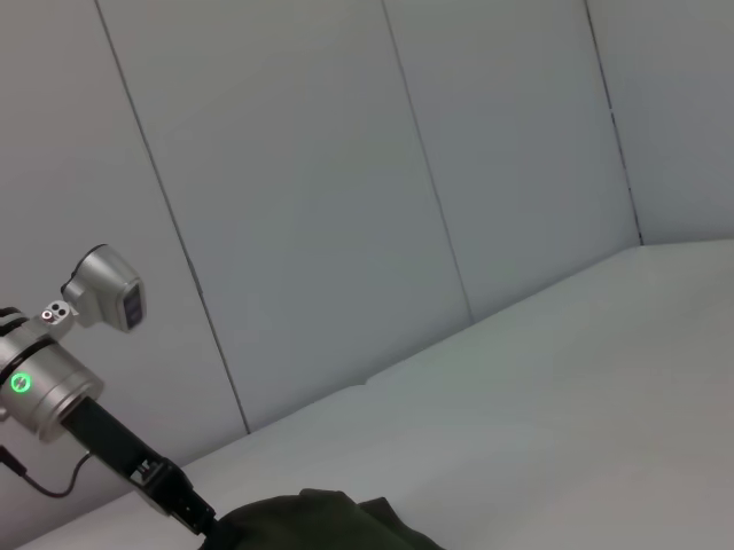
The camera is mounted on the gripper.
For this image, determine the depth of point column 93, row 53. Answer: 80.5 centimeters
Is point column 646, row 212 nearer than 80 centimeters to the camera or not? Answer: no
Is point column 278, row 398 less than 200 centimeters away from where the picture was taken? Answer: yes
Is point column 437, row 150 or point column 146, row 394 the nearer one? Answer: point column 146, row 394
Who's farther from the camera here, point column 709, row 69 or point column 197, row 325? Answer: point column 709, row 69
